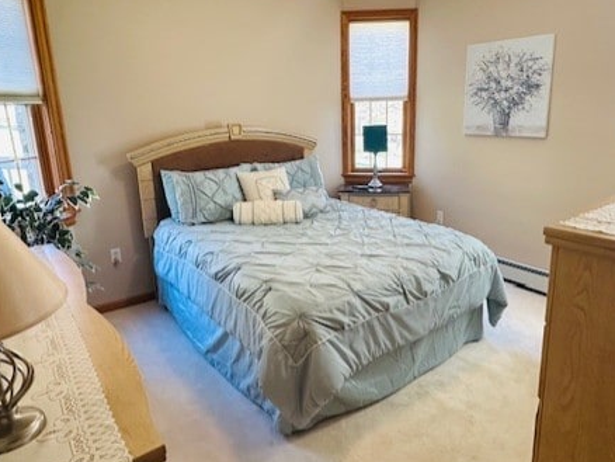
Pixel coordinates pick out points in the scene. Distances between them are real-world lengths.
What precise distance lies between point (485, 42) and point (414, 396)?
2999 mm

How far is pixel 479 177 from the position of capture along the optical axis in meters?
4.01

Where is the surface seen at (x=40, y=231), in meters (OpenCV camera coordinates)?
(-1.58, 0.00, 2.49)

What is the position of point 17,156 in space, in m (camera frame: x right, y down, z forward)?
(-1.93, -0.50, 2.77)

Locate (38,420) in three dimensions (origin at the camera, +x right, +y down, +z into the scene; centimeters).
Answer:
(-61, 43, 98)

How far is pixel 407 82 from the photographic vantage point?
4347mm

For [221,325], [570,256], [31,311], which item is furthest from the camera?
[221,325]

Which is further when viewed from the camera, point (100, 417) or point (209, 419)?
point (209, 419)

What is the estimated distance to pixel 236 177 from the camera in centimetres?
351

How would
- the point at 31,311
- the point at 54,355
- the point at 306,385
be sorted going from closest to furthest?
the point at 31,311 < the point at 54,355 < the point at 306,385

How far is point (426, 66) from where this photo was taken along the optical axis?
4.20 metres

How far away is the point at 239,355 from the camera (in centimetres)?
235

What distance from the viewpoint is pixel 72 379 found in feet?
3.77

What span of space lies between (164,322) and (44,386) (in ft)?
7.13

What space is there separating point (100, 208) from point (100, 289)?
2.09 ft

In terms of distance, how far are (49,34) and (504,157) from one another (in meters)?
3.67

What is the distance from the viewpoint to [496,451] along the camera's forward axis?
2.02 metres

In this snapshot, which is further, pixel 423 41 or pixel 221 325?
pixel 423 41

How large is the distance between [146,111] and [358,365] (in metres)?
2.52

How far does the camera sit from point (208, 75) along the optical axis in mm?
3557

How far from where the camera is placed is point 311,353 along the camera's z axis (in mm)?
1919

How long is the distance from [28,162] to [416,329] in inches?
107

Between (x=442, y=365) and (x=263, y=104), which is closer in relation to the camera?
(x=442, y=365)
